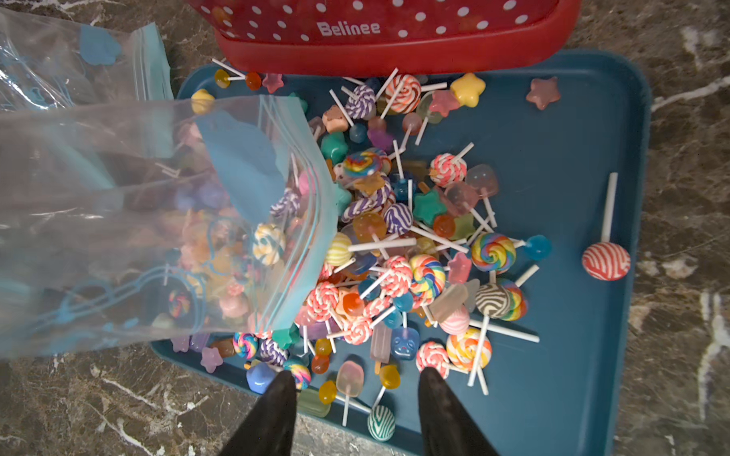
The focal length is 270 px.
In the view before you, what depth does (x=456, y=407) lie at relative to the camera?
0.07 m

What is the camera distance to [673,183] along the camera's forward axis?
0.17 meters

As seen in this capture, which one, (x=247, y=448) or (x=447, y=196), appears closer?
(x=247, y=448)

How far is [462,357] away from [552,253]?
0.09 m

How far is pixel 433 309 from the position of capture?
18.1 cm

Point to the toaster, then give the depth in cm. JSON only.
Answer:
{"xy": [390, 17], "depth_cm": 16.6}

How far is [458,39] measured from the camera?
0.17 meters

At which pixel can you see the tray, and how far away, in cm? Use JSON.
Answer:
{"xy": [577, 136], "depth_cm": 18.4}

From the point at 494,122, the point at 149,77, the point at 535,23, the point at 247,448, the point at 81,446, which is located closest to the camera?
the point at 247,448

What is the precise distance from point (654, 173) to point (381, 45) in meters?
0.19

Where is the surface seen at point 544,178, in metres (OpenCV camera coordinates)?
(0.121, -0.031, 0.187)

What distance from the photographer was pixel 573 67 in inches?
7.33

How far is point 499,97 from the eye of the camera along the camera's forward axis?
19.8 cm

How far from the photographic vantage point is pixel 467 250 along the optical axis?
7.09 inches

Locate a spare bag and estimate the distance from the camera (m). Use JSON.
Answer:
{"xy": [56, 62], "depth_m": 0.217}

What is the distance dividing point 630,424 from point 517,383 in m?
0.07

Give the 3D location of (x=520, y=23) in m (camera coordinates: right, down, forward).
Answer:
(0.092, -0.113, 0.163)

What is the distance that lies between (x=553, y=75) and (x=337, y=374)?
255mm

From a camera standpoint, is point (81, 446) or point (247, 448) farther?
point (81, 446)

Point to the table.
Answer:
(702, 199)

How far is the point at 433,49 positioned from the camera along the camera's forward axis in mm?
184
